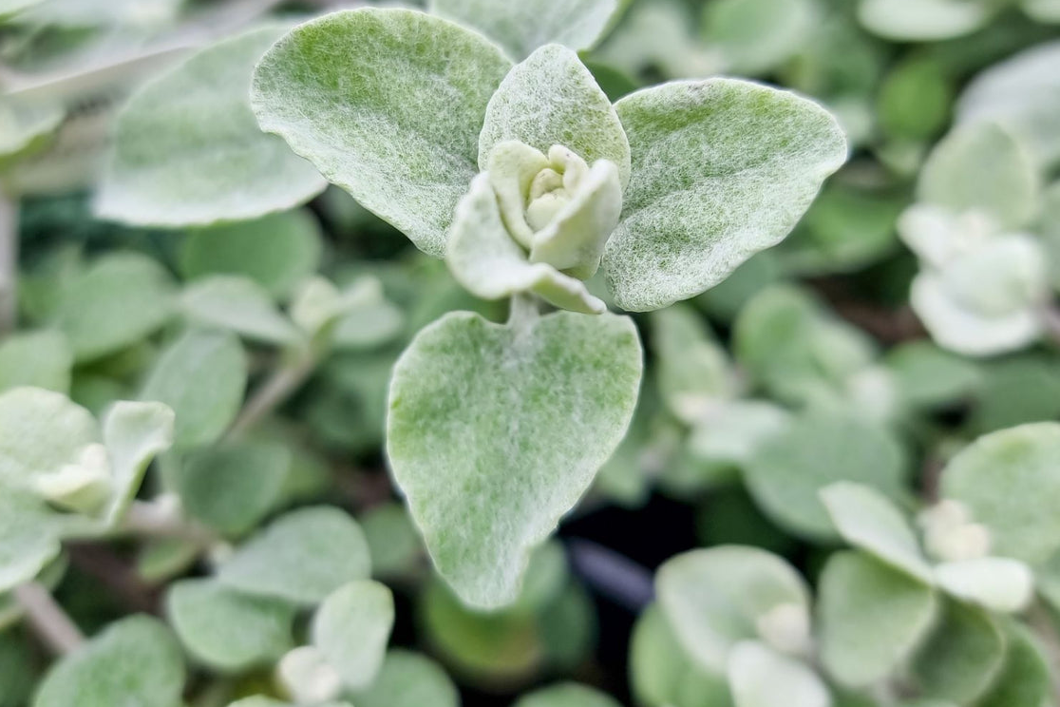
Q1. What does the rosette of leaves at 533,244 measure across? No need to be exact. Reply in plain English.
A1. Maybe 5 cm.

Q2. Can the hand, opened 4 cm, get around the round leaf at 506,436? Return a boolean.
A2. True

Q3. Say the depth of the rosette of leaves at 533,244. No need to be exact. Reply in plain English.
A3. Around 11 cm.

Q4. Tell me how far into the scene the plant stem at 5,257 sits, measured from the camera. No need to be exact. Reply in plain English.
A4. Looks like 17 cm.

